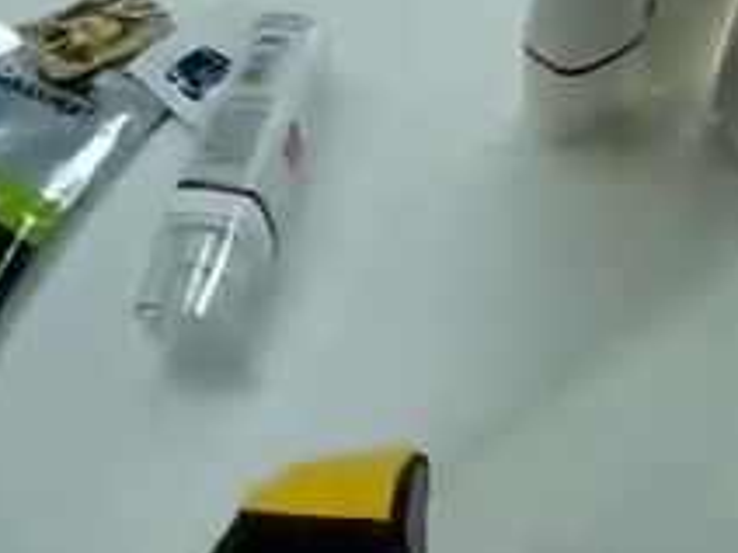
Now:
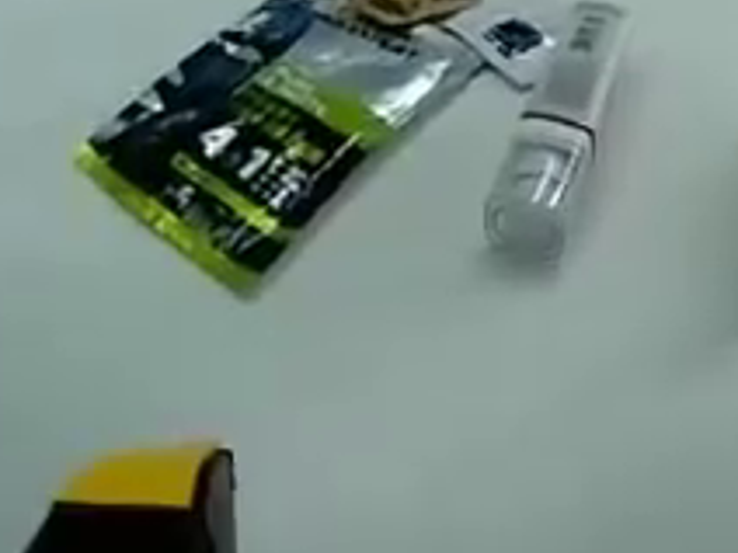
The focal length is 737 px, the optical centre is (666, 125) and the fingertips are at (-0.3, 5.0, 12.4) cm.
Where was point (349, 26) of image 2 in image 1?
[27, 87]
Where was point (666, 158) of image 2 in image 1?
[386, 202]
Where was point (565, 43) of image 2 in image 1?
[238, 77]
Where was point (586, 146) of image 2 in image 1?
[251, 214]
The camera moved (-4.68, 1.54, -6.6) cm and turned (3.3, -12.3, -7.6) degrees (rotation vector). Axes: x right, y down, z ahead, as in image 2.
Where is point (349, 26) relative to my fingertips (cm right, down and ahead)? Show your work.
In image 1: (27, 87)
Lens distortion: too large to triangulate
Depth by eye: about 32.3 cm
Right of the camera: about -14.9 cm
Down from the camera: about -4.7 cm
Offset = (right, down, depth) - fingertips = (-14.9, -4.7, 32.3) - (-0.3, 5.0, 12.4) = (-14.6, -9.7, 19.9) cm
Between the fingers? no
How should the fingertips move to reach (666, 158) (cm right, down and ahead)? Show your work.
In image 1: (386, 202)
Lens distortion: too large to triangulate
Depth by eye: about 30.0 cm
Right of the camera = (x - centre x) * depth / focal length = (666 - 666) * 30.0 / 737 = 0.0 cm
Down from the camera = (y - centre y) * depth / focal length = (158 - 125) * 30.0 / 737 = 1.3 cm
Offset = (right, down, depth) - fingertips = (0.0, 1.3, 30.0) - (-0.3, 5.0, 12.4) = (0.3, -3.7, 17.6) cm
Between the fingers? no
